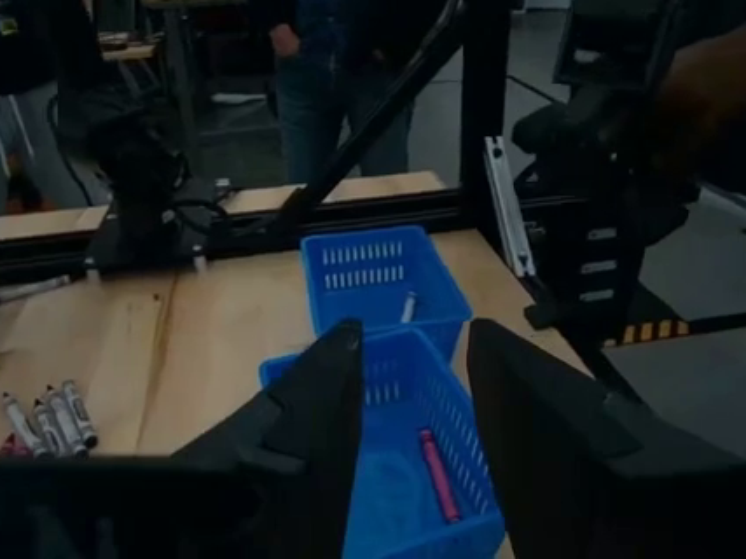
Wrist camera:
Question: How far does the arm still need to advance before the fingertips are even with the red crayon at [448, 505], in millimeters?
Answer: approximately 159 mm

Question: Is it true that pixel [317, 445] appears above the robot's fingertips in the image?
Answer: no

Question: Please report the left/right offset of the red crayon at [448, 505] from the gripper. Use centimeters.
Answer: 3.5 cm to the right

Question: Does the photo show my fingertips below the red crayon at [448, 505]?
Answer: no

